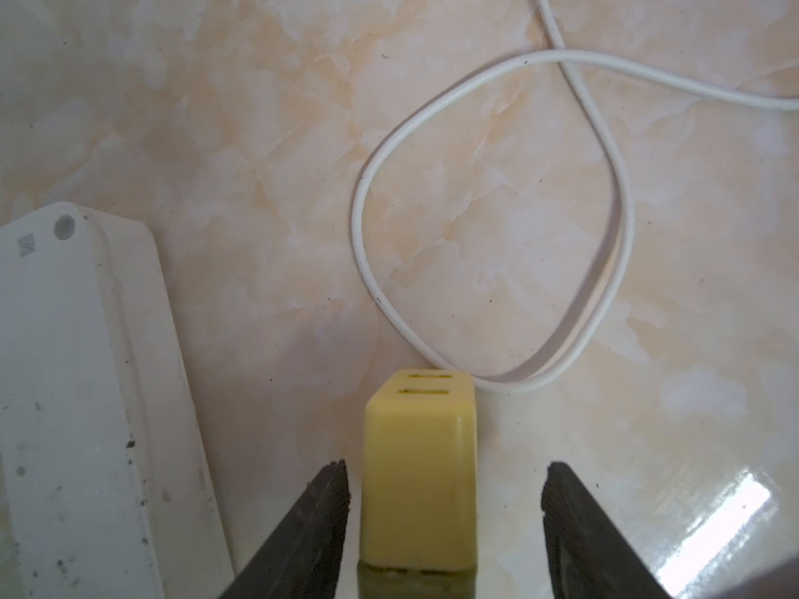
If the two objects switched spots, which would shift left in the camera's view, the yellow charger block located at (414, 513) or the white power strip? the yellow charger block
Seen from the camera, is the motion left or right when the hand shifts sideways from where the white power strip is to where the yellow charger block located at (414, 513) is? right
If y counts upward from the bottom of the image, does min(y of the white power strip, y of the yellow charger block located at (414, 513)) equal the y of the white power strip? no
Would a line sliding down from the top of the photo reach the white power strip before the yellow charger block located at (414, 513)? yes
